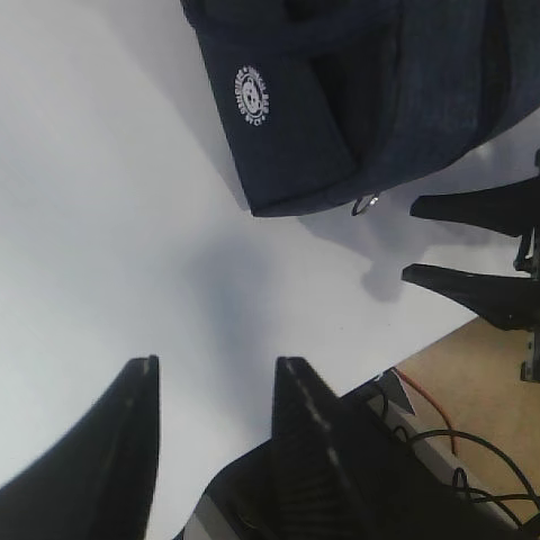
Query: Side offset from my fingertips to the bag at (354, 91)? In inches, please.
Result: right by 2.5
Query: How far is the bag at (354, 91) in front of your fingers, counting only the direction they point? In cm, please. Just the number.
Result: 16.3
